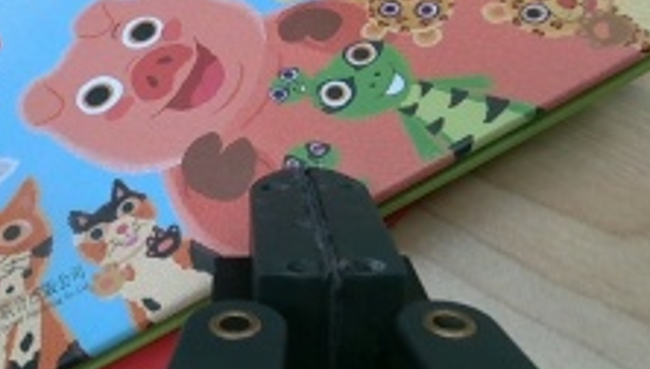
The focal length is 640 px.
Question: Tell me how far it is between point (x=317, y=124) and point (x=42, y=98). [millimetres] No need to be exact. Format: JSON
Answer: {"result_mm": 60}

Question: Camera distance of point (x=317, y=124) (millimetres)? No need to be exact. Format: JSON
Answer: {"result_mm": 112}

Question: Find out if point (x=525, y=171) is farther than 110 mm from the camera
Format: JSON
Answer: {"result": true}

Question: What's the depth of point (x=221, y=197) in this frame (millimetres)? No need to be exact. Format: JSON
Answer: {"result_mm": 104}

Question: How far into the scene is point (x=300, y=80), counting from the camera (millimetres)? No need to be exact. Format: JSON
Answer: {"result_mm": 120}

